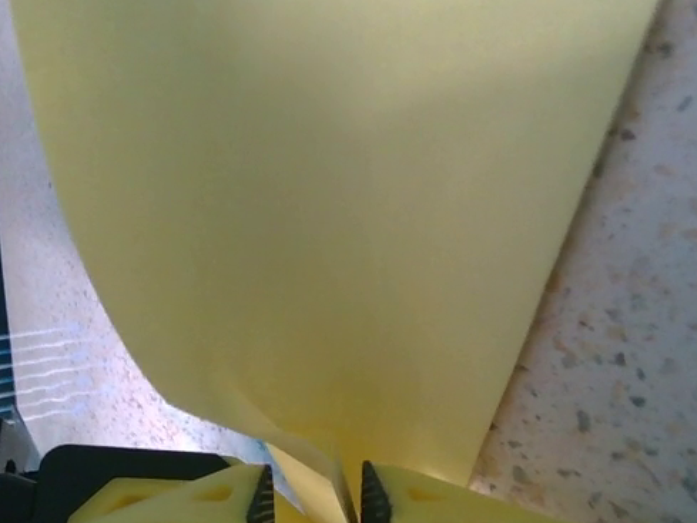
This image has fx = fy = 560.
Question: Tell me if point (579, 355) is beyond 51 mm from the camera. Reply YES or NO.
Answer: YES

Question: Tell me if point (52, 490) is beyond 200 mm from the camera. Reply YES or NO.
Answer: NO

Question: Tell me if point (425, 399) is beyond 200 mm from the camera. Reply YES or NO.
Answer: NO

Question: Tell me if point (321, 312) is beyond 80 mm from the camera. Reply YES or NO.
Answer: YES

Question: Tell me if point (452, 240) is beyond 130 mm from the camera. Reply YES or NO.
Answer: NO

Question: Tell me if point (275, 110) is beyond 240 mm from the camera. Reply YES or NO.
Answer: NO

